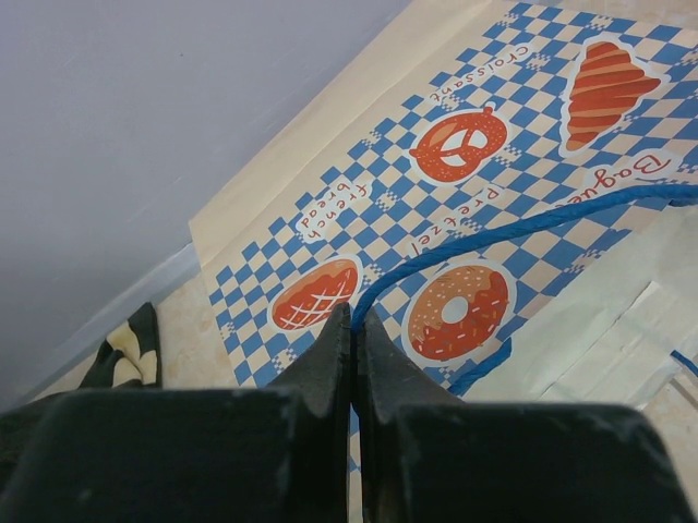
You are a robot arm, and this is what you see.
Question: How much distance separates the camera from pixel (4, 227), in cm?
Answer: 40.1

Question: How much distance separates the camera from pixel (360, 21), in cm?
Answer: 41.7

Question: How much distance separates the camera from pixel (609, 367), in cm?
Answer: 32.6

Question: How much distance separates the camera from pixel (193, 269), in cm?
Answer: 52.3

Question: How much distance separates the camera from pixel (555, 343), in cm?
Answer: 34.7

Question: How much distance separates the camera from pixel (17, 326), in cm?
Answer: 49.5

